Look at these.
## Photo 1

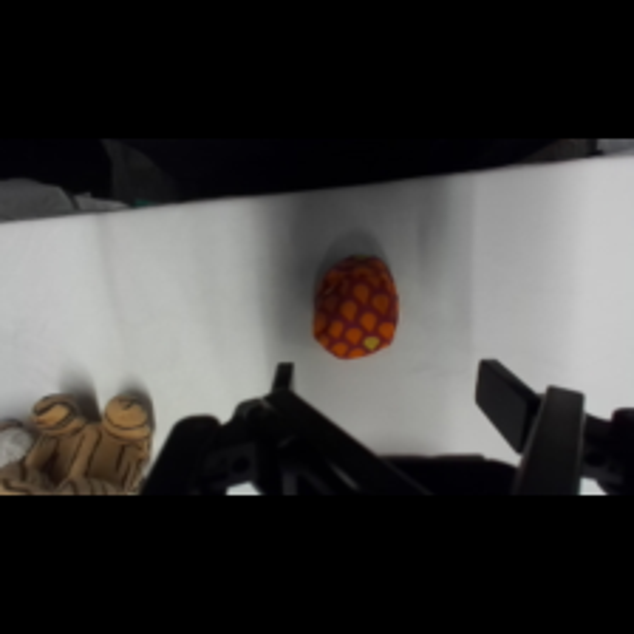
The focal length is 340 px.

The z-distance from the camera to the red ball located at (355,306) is 214 mm.
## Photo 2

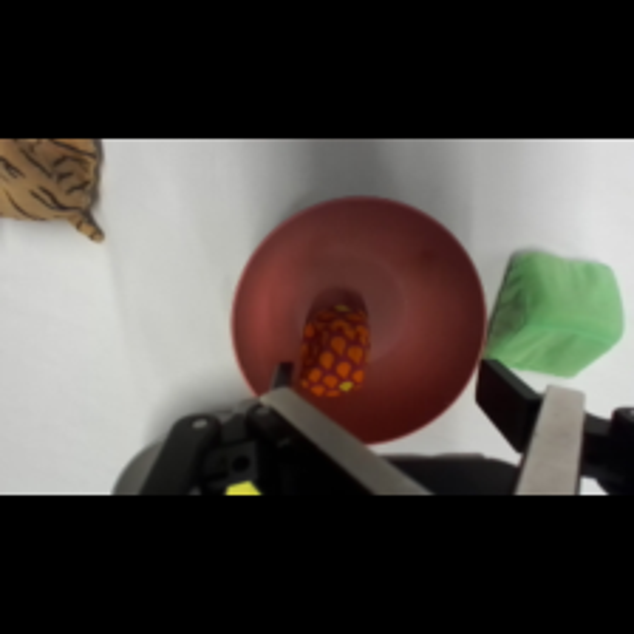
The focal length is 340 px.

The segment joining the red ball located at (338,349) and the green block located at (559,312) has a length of 157 mm.
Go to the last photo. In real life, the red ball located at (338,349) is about 72 mm long.
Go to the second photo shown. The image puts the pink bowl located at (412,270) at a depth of 268 mm.
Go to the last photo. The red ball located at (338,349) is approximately 49 mm in width.
